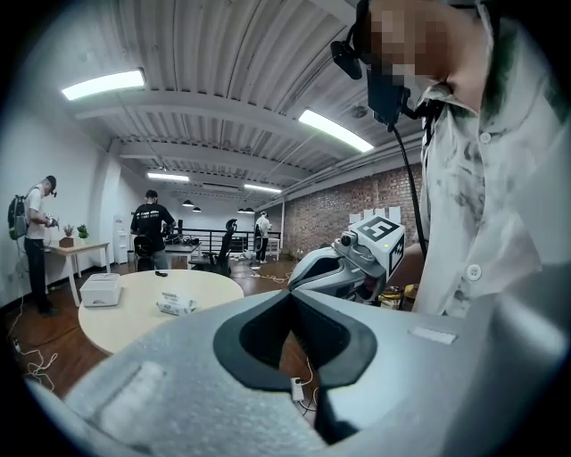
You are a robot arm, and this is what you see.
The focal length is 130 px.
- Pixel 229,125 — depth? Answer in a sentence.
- Measured from the camera, pixel 229,125 is 2.02 metres away.
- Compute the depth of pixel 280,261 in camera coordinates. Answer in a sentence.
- Along the camera's viewing axis, pixel 280,261 is 4.55 metres out.
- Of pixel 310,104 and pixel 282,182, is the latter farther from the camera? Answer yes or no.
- yes
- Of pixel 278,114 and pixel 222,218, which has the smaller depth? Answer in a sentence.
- Comparing pixel 278,114 and pixel 222,218, the smaller distance from the camera belongs to pixel 278,114.
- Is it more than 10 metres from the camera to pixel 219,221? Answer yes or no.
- no
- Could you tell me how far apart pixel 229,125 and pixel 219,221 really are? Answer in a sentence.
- In the real scene, pixel 229,125 and pixel 219,221 are separated by 3.86 metres, point to point.
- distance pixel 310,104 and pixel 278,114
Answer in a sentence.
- The Euclidean distance from pixel 310,104 to pixel 278,114 measures 0.51 metres.
